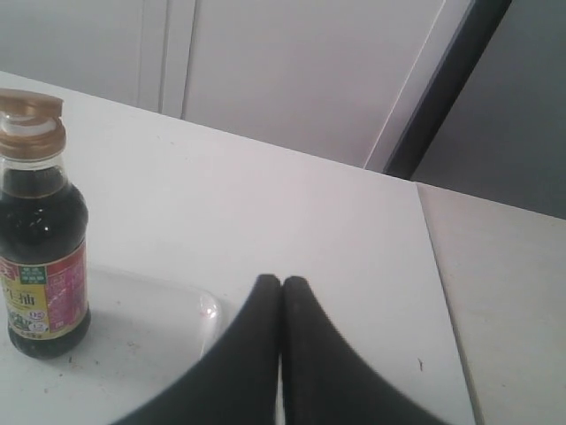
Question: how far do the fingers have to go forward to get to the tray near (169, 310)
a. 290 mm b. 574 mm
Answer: a

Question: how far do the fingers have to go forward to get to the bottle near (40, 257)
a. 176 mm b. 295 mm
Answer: a

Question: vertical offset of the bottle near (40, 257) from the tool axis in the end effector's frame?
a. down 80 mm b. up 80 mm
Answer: a

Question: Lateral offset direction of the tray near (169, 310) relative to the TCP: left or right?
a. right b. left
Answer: b

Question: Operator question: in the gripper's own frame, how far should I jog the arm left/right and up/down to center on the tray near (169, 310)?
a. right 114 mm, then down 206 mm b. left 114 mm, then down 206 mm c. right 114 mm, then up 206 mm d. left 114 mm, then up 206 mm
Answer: b

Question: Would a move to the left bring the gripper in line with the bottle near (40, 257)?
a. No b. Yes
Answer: b

